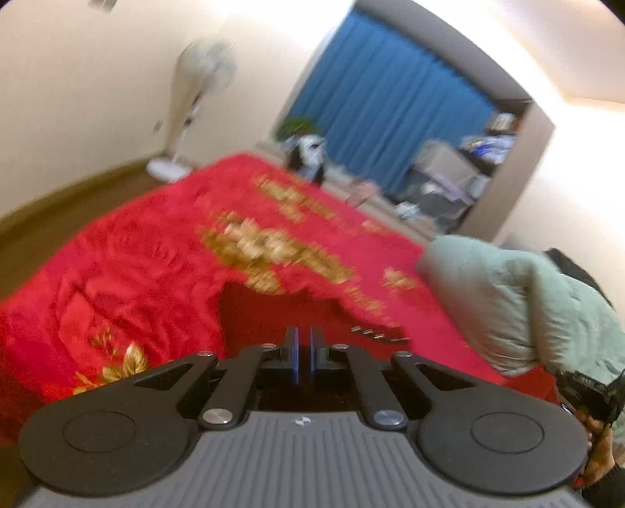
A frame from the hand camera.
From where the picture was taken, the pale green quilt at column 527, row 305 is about 34 inches away.
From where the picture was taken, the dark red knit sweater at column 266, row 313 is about 22 inches away.
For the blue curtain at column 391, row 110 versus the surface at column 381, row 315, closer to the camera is the surface at column 381, row 315.
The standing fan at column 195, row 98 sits 70 inches from the camera.
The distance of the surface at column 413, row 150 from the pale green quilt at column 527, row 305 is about 87 inches.
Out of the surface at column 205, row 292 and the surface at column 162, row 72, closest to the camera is the surface at column 205, row 292.
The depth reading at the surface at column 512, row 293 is 35 inches.
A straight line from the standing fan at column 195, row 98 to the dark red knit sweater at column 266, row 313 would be 75 inches long.
